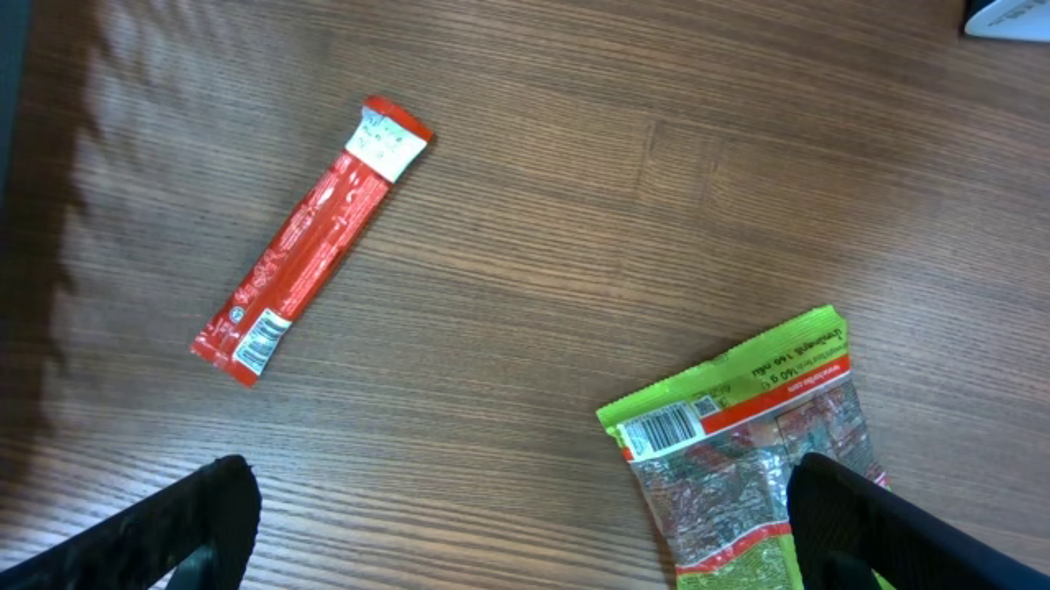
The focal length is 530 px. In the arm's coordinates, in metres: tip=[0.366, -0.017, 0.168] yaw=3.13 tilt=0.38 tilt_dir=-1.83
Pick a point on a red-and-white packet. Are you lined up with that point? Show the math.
Red-and-white packet: at (235, 343)
Spot straight below the gripper: (490, 331)
Gap right in the picture ≈ -0.122 m
Gap up in the picture ≈ -0.004 m
Picture right, in the arm's axes = (cos(yaw), sin(yaw)) = (cos(3.13), sin(3.13)) = (-1.000, 0.012)
Picture up, in the arm's axes = (-sin(yaw), cos(yaw)) = (-0.012, -1.000)
Move = gap right × picture right + gap up × picture up = -0.122 × (-1.000, 0.012) + (-0.004) × (-0.012, -1.000) = (0.122, 0.003) m
Goal = tip + move = (0.366, -0.017) + (0.122, 0.003) = (0.488, -0.014) m
Length of the move = √(0.122² + 0.003²) = 0.122 m
Lined up (within 0.02 m)? 0.122 ≥ 0.02, so no
